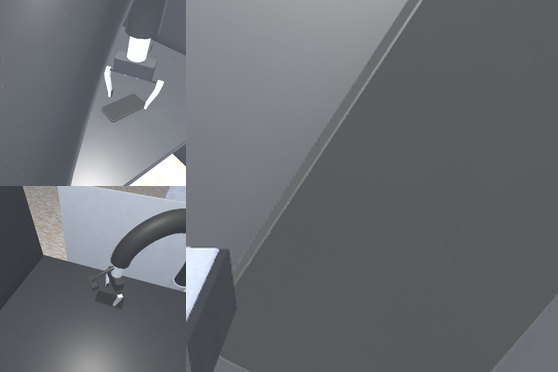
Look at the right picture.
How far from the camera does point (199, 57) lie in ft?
0.602

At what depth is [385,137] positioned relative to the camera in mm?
179

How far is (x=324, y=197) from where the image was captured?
0.617 feet

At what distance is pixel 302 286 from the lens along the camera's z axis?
0.201 m
